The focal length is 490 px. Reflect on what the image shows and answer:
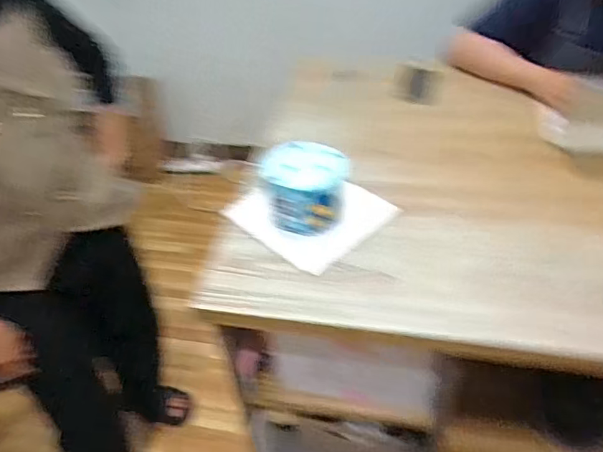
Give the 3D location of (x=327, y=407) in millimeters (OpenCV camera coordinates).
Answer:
(53, 366, 987)

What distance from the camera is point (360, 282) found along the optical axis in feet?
2.548

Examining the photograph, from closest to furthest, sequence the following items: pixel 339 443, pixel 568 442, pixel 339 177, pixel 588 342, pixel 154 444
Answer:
pixel 588 342, pixel 339 177, pixel 339 443, pixel 154 444, pixel 568 442

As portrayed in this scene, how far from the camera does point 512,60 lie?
48.76 inches

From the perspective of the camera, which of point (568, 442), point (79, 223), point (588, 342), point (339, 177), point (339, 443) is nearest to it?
point (588, 342)

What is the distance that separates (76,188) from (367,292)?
58.0 cm

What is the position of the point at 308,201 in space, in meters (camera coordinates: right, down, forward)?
(0.011, -0.041, 0.820)

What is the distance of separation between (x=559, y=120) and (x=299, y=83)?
0.810 m

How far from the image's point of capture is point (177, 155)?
7.590 feet

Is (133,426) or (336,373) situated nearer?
(336,373)

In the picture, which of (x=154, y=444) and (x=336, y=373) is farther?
(x=154, y=444)

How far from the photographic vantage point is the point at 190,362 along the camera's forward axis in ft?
4.760

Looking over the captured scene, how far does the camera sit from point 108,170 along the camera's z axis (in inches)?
40.45

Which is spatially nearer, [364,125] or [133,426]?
[133,426]

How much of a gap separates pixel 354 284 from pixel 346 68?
3.315ft

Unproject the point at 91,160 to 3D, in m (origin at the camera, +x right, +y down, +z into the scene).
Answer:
(-0.417, -0.130, 0.972)

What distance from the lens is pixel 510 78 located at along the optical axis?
123.4 centimetres

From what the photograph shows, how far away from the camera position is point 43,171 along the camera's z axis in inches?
33.16

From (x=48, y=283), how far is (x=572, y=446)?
5.026 ft

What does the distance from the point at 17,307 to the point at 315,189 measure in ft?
1.919

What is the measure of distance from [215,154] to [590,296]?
1.876 metres

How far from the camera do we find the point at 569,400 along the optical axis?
1494 mm

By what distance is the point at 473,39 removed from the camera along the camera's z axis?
4.288ft
